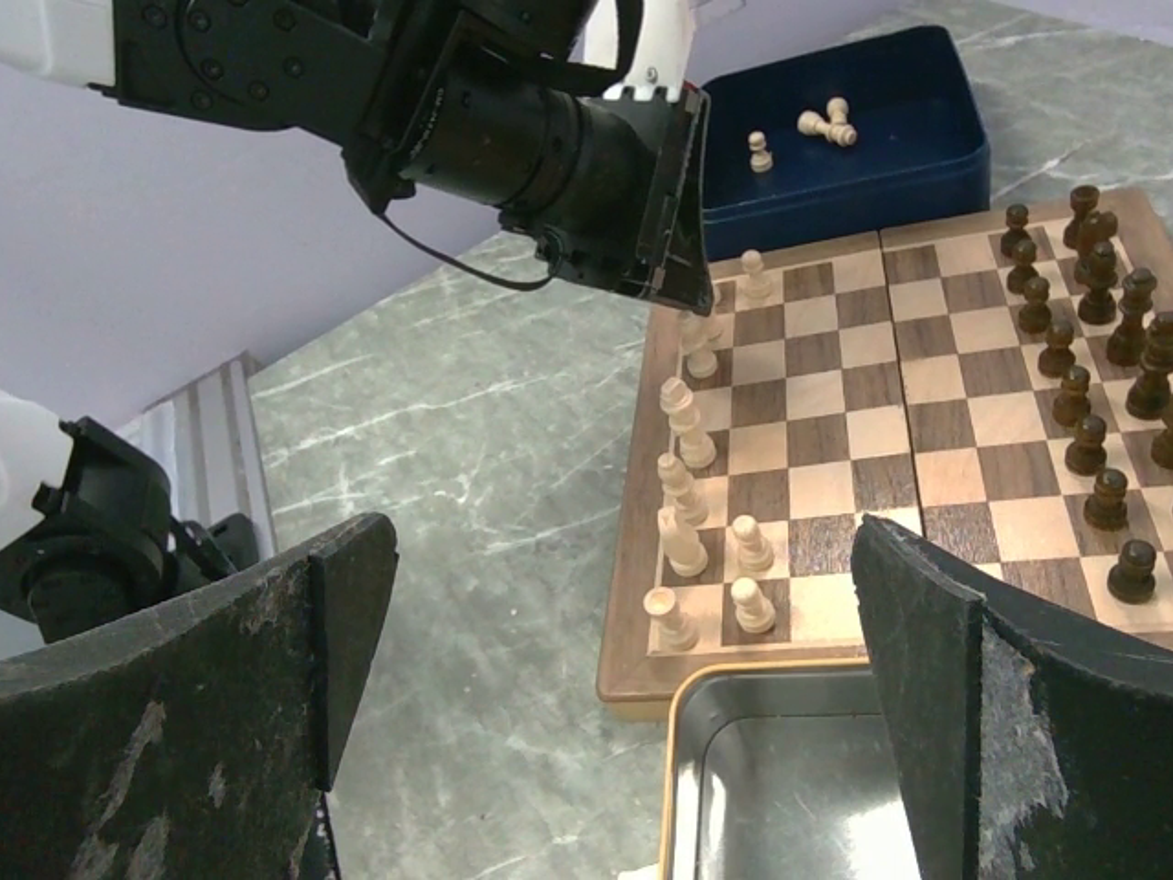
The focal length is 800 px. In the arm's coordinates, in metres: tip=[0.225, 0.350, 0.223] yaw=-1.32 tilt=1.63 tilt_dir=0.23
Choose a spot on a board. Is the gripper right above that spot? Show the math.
Board: pixel (878, 393)
Spot straight below the gripper: (797, 862)
Error right in the image ≈ 0.071 m
Error up in the image ≈ 0.203 m
Image right, in the arm's axes = (cos(yaw), sin(yaw)) = (cos(-1.32), sin(-1.32)) = (0.248, -0.969)
Image up, in the arm's axes = (-sin(yaw), cos(yaw)) = (0.969, 0.248)
Move = error right * image right + error up * image up = 0.071 * (0.248, -0.969) + 0.203 * (0.969, 0.248) = (0.214, -0.018) m
New position = tip + move = (0.225, 0.350) + (0.214, -0.018) = (0.439, 0.332) m
Distance to move = sqrt(0.214^2 + (-0.018)^2) = 0.215 m
Lined up (within 0.02 m)? 0.215 >= 0.02, so no
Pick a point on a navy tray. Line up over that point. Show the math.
Navy tray: pixel (909, 175)
Spot straight below the gripper: (797, 862)
Error right in the image ≈ 0.118 m
Error up in the image ≈ 0.339 m
Image right, in the arm's axes = (cos(yaw), sin(yaw)) = (cos(-1.32), sin(-1.32)) = (0.248, -0.969)
Image up, in the arm's axes = (-sin(yaw), cos(yaw)) = (0.969, 0.248)
Move = error right * image right + error up * image up = 0.118 * (0.248, -0.969) + 0.339 * (0.969, 0.248) = (0.358, -0.030) m
New position = tip + move = (0.225, 0.350) + (0.358, -0.030) = (0.583, 0.320) m
Distance to move = sqrt(0.358^2 + (-0.030)^2) = 0.359 m
Lined up to begin with (within 0.02 m)? 0.359 >= 0.02, so no
